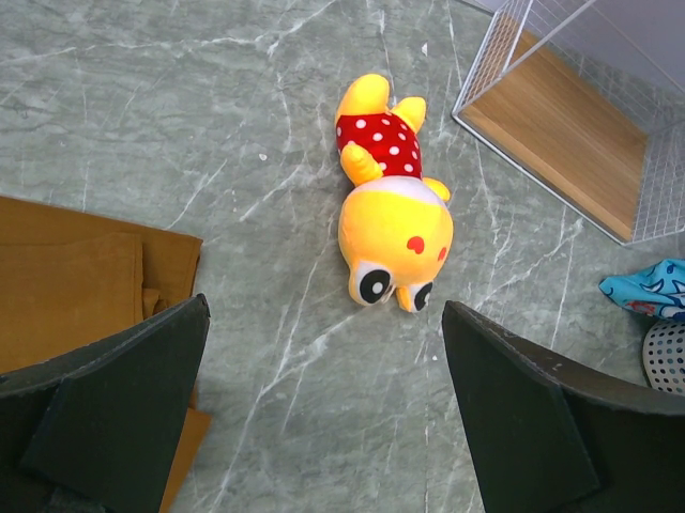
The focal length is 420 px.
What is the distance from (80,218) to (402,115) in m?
0.29

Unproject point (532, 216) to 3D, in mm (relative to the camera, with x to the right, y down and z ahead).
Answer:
(232, -52, 506)

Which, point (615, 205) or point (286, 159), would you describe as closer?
point (286, 159)

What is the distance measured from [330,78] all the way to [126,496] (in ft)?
1.38

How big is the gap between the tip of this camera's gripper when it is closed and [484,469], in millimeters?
71

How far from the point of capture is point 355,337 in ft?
1.28

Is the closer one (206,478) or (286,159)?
(206,478)

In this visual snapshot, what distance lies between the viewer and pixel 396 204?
0.33 metres

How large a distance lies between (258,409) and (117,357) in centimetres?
27.4

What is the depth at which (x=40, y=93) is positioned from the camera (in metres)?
0.33

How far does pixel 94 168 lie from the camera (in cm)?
33.4

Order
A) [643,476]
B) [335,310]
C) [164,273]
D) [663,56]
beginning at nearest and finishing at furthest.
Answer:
[643,476]
[164,273]
[335,310]
[663,56]

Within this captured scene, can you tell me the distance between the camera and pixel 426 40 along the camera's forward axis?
49.9 centimetres

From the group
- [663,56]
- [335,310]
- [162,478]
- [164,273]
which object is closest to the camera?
[162,478]

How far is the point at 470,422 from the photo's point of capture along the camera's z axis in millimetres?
117

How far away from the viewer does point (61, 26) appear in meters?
0.35

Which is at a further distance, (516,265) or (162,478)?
(516,265)

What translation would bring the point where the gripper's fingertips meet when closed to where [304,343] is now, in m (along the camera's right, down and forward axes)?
(-0.026, 0.057, 0.221)

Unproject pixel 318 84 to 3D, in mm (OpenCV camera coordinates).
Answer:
(-23, -179, 429)

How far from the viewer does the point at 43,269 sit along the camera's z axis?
0.851ft

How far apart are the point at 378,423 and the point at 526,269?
0.25 metres

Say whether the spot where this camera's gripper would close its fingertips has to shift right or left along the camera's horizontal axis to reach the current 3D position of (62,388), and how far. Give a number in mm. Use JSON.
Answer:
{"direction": "left", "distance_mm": 43}

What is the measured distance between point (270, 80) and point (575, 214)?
0.41 m

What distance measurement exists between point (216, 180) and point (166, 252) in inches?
3.45

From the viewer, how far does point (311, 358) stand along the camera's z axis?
37.0 cm

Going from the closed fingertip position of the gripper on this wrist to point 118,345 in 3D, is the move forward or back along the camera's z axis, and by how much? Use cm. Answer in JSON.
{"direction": "back", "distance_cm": 5.2}

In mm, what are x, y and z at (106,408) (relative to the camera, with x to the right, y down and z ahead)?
(-49, 31, 87)
